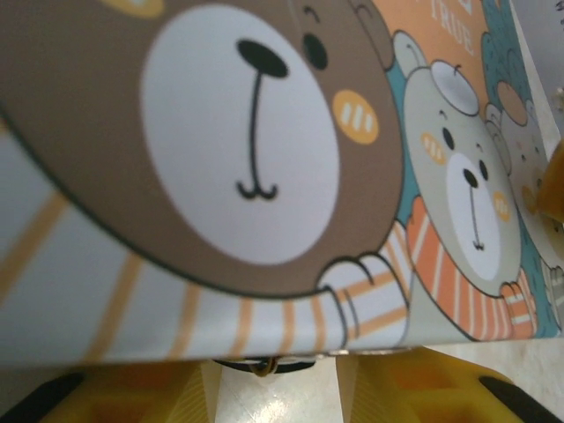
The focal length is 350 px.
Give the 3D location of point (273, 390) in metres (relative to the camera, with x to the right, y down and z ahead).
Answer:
(-0.001, 0.057, 0.111)

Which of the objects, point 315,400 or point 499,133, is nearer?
point 499,133

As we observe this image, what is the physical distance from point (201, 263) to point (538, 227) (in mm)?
83

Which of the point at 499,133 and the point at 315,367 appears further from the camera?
the point at 315,367

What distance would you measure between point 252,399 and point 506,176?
9.2 cm

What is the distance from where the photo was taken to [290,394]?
0.115m

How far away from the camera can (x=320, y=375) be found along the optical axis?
0.124 metres

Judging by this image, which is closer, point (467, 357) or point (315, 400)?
point (315, 400)

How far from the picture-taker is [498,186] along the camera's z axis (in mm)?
71

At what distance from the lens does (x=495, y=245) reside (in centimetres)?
6.4

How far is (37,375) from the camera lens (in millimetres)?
76

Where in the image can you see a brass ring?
[264, 364]

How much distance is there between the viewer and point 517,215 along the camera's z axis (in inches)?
2.93

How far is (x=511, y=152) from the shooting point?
81 millimetres

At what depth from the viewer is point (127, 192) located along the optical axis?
0.122ft

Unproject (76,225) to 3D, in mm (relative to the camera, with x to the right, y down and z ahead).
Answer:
(-20, 1, 35)

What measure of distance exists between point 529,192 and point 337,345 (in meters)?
0.071
